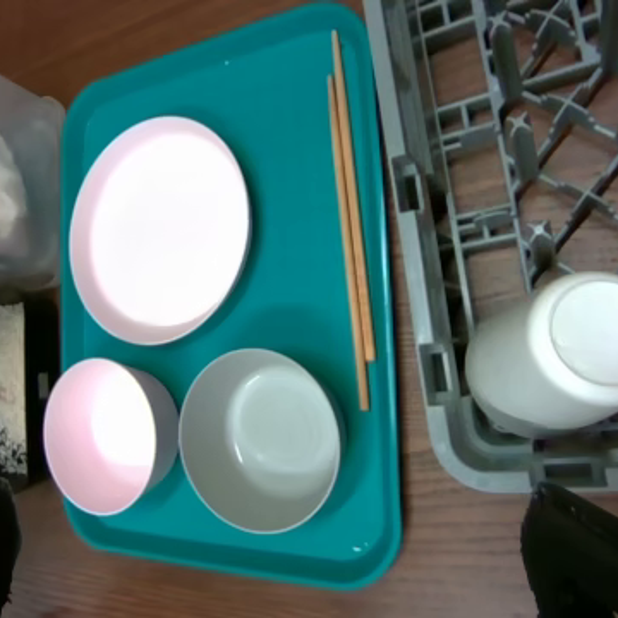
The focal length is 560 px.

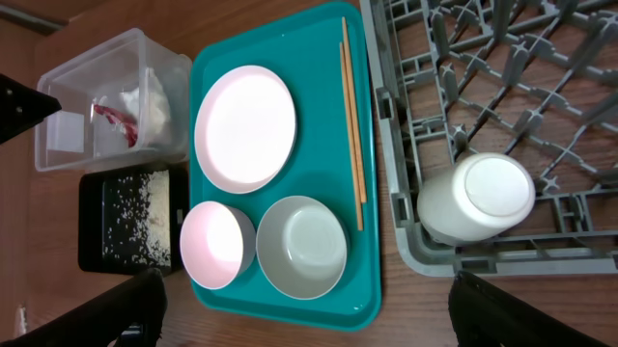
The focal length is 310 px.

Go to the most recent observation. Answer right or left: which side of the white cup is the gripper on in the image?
left
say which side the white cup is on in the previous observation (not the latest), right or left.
right
